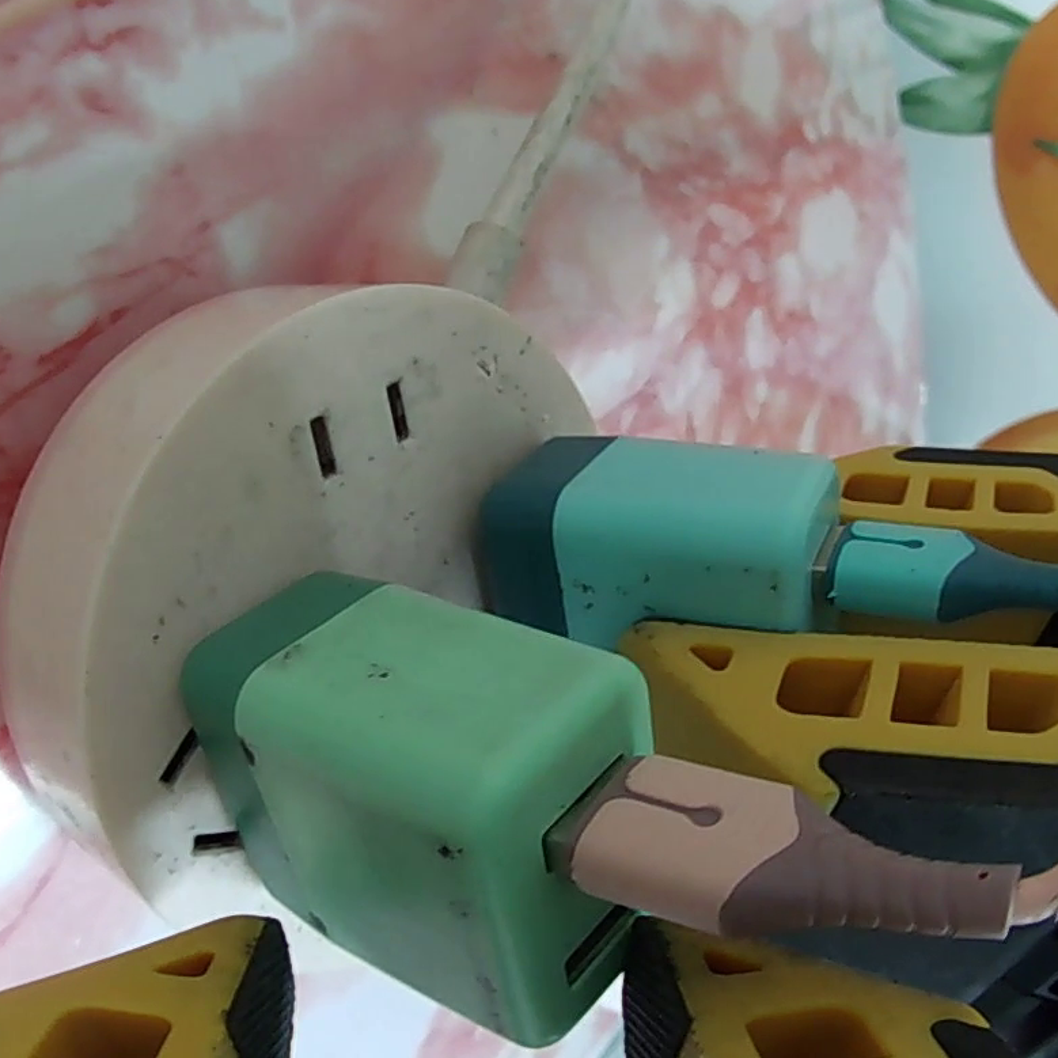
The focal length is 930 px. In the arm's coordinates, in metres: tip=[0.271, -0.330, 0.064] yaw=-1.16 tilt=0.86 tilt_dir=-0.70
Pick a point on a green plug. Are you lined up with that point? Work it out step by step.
Green plug: at (410, 742)
Where the gripper would land if lowered straight down: (402, 926)
Error right in the image ≈ -0.009 m
Error up in the image ≈ 0.028 m
Image right, in the arm's axes = (cos(yaw), sin(yaw)) = (cos(-1.16), sin(-1.16)) = (0.399, -0.917)
Image up, in the arm's axes = (-sin(yaw), cos(yaw)) = (0.917, 0.399)
Move = error right × image right + error up × image up = -0.009 × (0.399, -0.917) + 0.028 × (0.917, 0.399) = (0.022, 0.019) m
Target = tip + move = (0.271, -0.330) + (0.022, 0.019) = (0.293, -0.311) m
Length of the move = √(0.022² + 0.019²) = 0.029 m
Lined up (within 0.02 m)? 0.029 ≥ 0.02, so no
